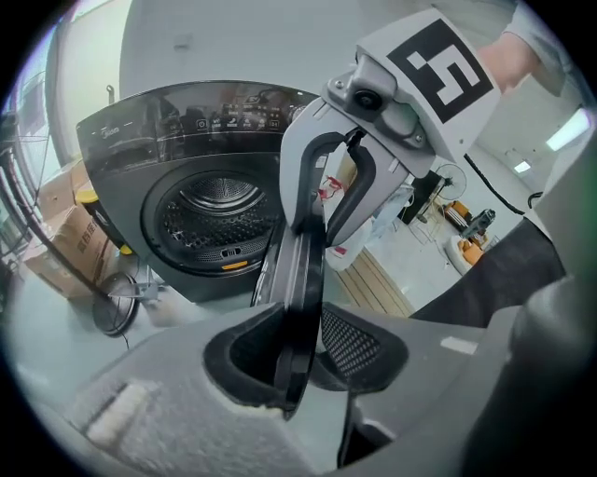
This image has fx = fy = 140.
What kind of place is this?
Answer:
An indoor room with white walls
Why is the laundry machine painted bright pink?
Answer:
The laundry machine isn't pink; it's dark grey or black.
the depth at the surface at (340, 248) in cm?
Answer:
around 91 centimeters
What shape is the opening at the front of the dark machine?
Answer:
Round
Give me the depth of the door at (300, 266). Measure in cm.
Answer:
around 12 centimeters
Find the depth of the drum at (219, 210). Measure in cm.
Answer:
around 41 centimeters
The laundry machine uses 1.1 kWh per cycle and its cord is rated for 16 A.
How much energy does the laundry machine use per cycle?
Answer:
1.1 kWh
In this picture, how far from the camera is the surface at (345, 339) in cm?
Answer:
around 7 centimeters
